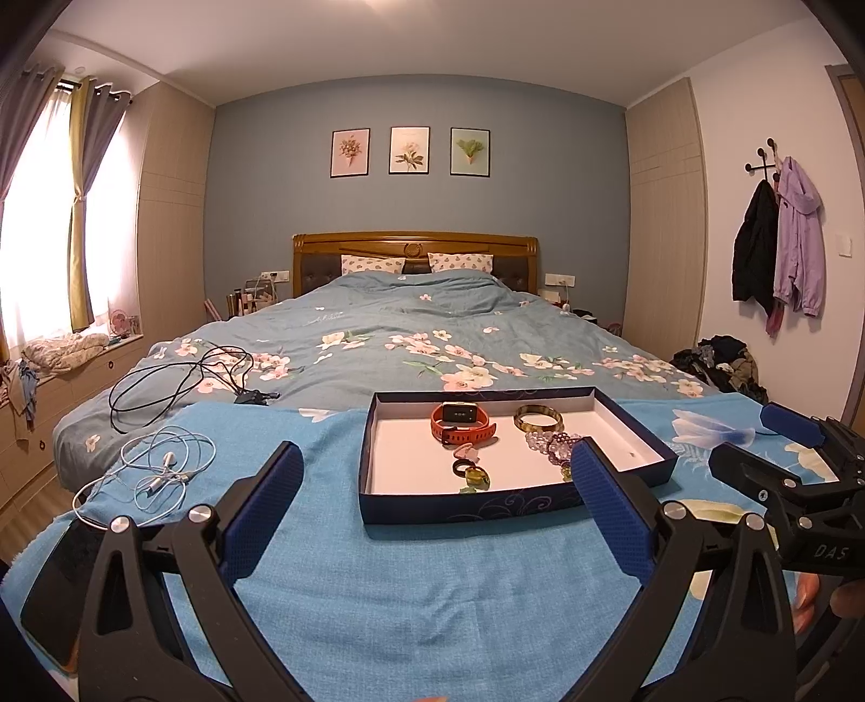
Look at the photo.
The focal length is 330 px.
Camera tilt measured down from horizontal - 17°
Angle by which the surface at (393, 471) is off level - 1°
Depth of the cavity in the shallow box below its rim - 1.1in
